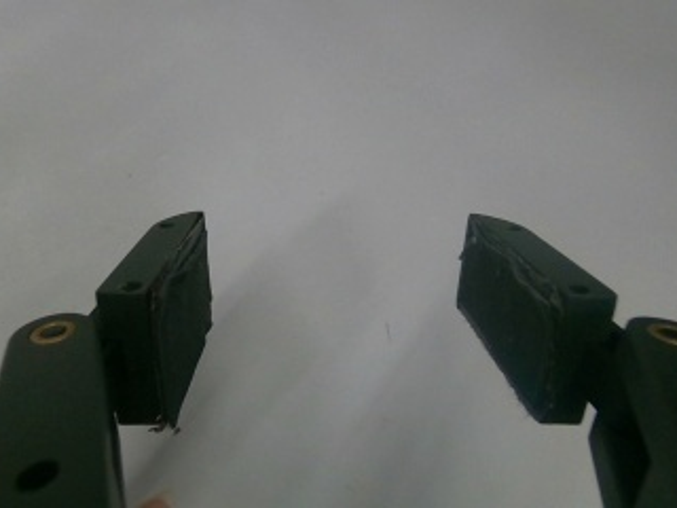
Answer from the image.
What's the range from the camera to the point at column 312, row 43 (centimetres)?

17.3 centimetres

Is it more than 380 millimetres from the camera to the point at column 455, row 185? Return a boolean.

false

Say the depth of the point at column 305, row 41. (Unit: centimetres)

17.3 centimetres

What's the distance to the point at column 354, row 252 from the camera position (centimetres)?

14.7 centimetres

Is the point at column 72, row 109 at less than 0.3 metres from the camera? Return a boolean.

true

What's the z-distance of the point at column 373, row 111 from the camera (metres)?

0.169 metres

